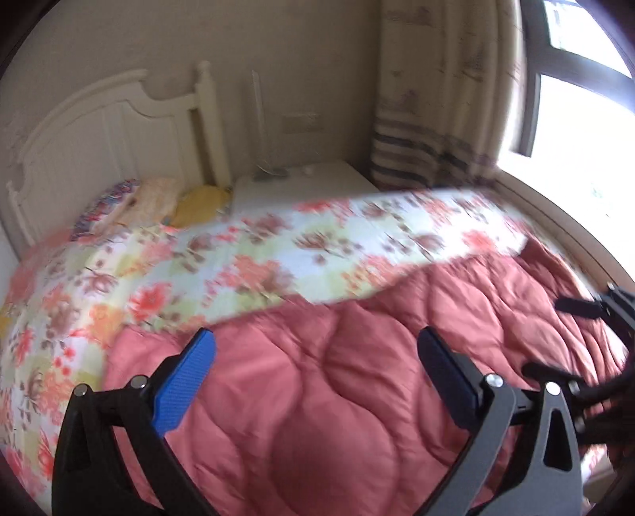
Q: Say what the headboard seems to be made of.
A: It seems to be made of wood painted white or cream.
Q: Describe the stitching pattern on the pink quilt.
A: It is quilted with curved, wavy stitch lines that form puffy sections.
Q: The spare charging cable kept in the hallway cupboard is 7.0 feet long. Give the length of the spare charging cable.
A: 7.0 feet
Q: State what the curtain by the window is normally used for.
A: Blocking light and giving privacy
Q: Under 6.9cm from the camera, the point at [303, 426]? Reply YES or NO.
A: NO.
